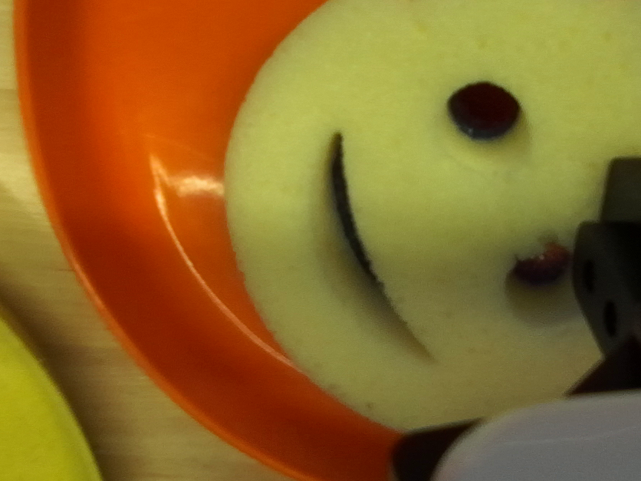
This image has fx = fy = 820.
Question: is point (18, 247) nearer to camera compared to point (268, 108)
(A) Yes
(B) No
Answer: (B) No

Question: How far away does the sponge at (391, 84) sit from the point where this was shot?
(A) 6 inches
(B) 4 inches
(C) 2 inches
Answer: (A) 6 inches

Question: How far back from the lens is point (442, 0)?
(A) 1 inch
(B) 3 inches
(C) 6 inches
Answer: (C) 6 inches

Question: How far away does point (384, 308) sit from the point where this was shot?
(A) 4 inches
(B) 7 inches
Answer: (B) 7 inches

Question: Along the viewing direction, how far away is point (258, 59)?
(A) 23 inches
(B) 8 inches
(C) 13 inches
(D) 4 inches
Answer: (B) 8 inches

